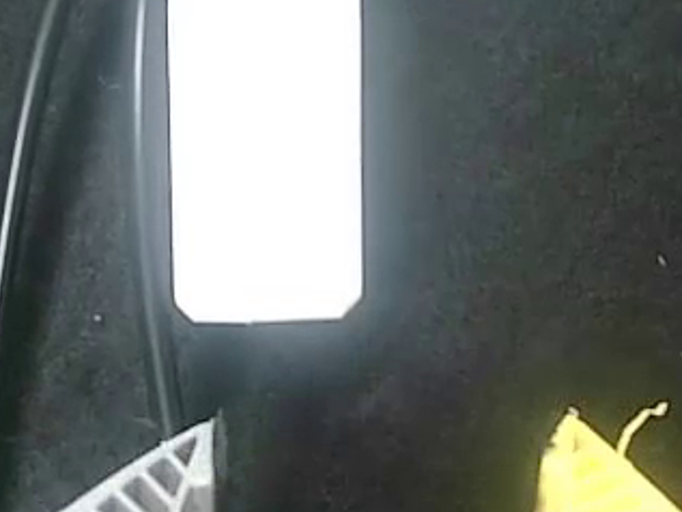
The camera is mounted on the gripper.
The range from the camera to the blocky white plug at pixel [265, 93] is 108 millimeters.
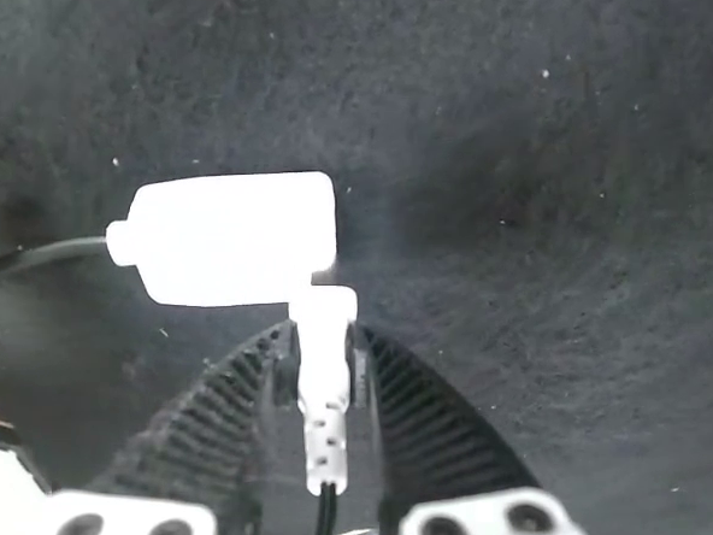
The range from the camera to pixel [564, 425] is 195 millimeters.
